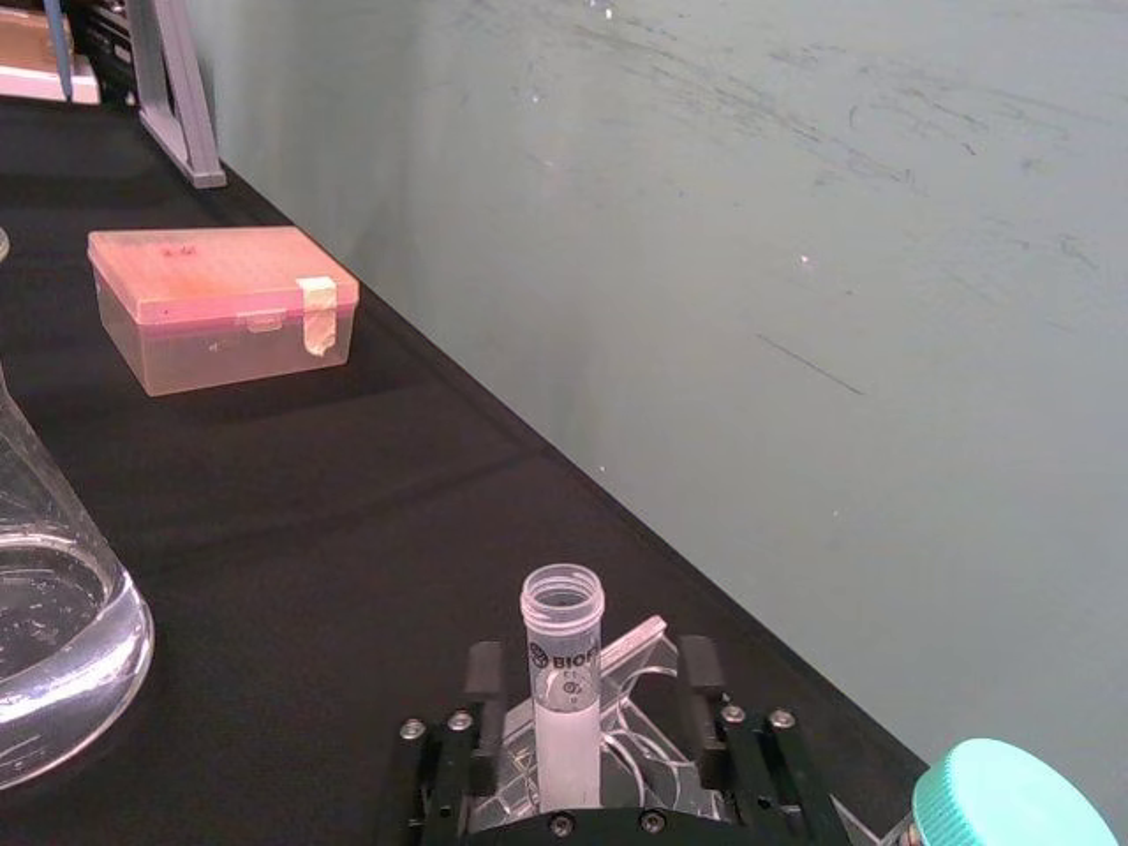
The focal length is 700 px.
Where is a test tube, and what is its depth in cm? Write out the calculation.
Location: (561, 594)
Edges: (530, 689), (600, 683)
Span in pixels = √((600 − 530)² + (689 − 683)²) = 70 px
True span ≈ 1.6 cm
Depth = focal length × true span / span in pixels = 700 × 1.6 / 70 = 16.0 cm
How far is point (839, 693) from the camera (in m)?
0.312
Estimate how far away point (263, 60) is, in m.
1.207
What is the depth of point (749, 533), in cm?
75.1
